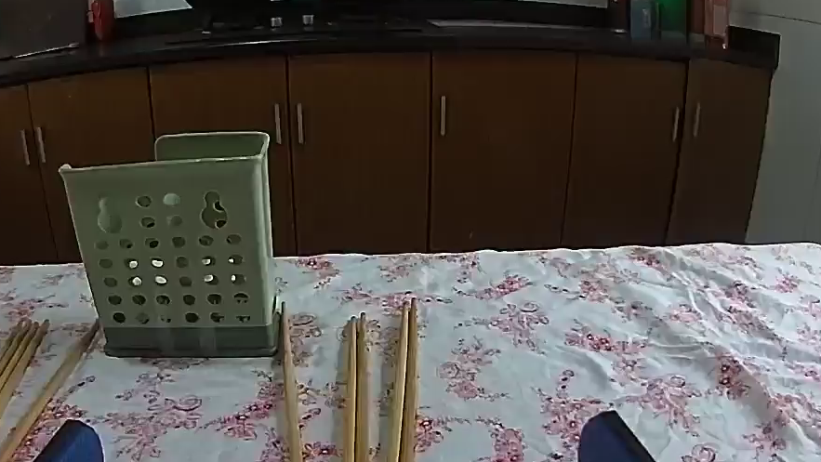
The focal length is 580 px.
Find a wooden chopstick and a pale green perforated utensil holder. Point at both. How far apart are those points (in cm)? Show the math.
Wooden chopstick: at (288, 364), depth ≈ 36.3 cm
Pale green perforated utensil holder: at (175, 234), depth ≈ 34.3 cm
Offset across the image ≈ 10.7 cm
Depth offset = 36.3 - 34.3 = 2.0 cm
Straight-line distance = sqrt(offset across the image^2 + depth offset^2) = sqrt(10.7^2 + 2.0^2) = 10.9 cm
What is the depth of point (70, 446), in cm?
9.7
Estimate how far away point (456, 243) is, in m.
1.612
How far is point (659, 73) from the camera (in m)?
1.399
